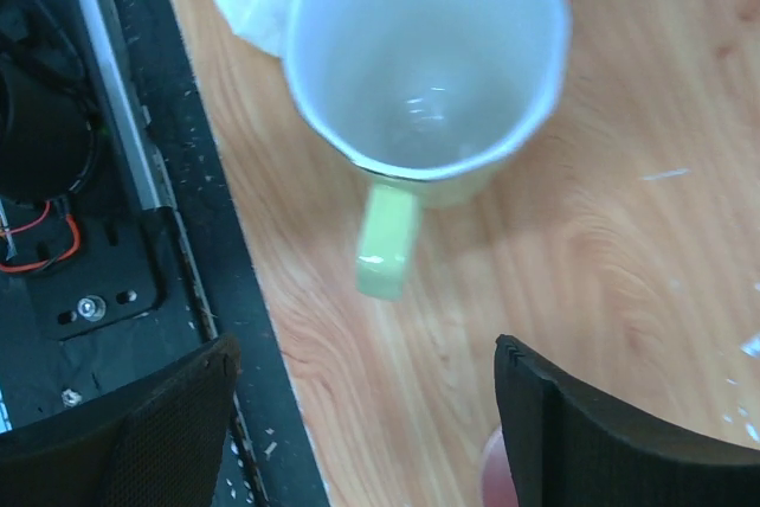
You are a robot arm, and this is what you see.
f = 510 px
Question: For a person standing where the camera is and facing the same way, which hand, left or right, is farther from the red coaster @ (498, 498)?
Answer: Left

Question: Scanning the photo bottom row first and moving up, which gets encountered later, the mug or the green handle?
Answer: The mug

Question: If the photo is revealed on screen with a downward wipe, which of the green handle or the mug shows up first?
Answer: The mug

